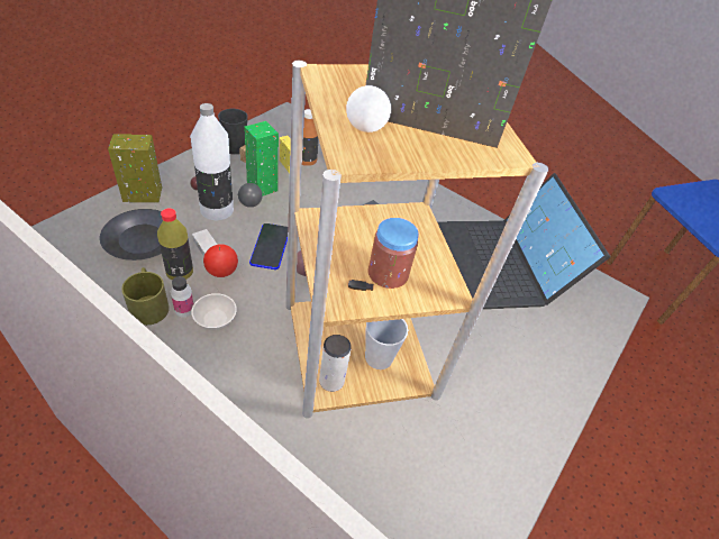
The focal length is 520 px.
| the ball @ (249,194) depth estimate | 1.4 metres. |
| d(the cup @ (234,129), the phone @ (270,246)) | 0.4 metres. |
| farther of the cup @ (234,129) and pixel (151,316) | The cup @ (234,129). |
